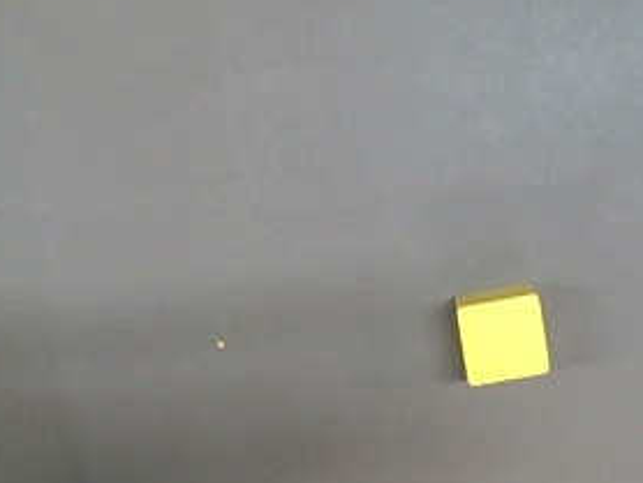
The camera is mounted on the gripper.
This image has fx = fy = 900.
Can you tell how far the spot at pixel x=454, y=419 is from the camera?
[A] 102 cm
[B] 58 cm

[B]

From this vantage point, how far off is the spot at pixel x=142, y=477?
[A] 35 cm
[B] 20 cm
[C] 106 cm
[D] 61 cm

[D]

I want to know how far the spot at pixel x=119, y=419 is from the camera.
[A] 107 cm
[B] 329 cm
[C] 188 cm
[D] 61 cm

[D]

